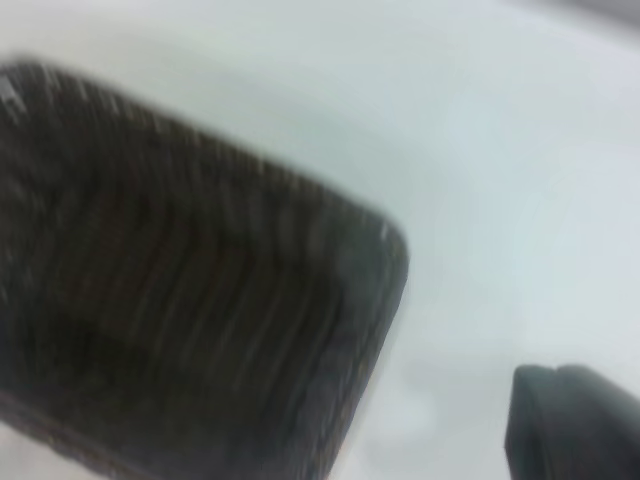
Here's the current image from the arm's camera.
The camera is separated from the black basket at <190, 291> by 48cm.
Looking through the camera, point <584, 262> is about 48cm away.
Taking depth into account, the black basket at <190, 291> and point <589, 138> are 34cm apart.
The vector from point <210, 201> to point <155, 186> has a length of 5cm.
Relative to the camera, point <521, 263> sits at a depth of 48cm.
Along the camera's viewing axis, point <589, 138> is 50cm out.
